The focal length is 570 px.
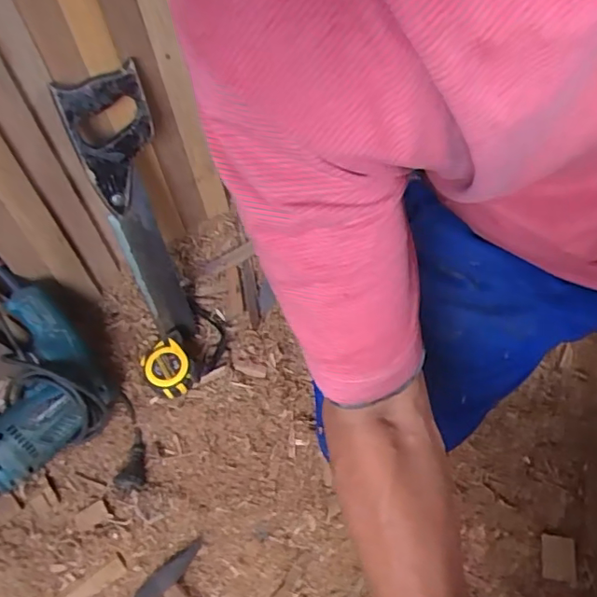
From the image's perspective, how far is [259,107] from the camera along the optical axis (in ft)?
0.813

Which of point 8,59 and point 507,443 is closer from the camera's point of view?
point 8,59

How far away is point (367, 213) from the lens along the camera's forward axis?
295mm

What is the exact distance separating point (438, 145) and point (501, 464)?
56.8 cm

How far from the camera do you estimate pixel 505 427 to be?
2.444 ft

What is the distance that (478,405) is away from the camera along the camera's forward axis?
1.959 ft

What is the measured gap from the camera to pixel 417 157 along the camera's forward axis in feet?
0.893

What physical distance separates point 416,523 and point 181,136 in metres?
0.546

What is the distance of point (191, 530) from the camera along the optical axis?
2.203 feet

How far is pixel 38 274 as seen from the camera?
27.72 inches

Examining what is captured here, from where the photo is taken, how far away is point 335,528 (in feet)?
2.217

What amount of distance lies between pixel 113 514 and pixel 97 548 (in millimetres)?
38

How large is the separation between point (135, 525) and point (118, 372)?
0.626 ft

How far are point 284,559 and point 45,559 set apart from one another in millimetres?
263

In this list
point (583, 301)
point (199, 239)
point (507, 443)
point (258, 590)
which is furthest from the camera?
point (199, 239)

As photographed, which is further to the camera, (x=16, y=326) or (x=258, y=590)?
(x=16, y=326)

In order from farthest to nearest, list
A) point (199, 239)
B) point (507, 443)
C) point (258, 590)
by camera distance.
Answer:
1. point (199, 239)
2. point (507, 443)
3. point (258, 590)

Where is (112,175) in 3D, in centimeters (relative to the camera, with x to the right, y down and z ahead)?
(-21.1, -13.9, 64.7)

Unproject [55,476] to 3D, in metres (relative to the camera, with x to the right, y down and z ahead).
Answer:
(-0.283, 0.207, 0.665)

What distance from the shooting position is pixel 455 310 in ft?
1.796

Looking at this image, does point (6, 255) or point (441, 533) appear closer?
point (441, 533)

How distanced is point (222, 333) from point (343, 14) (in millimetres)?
582

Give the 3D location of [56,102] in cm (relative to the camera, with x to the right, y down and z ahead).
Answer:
(-26.0, -21.1, 61.3)
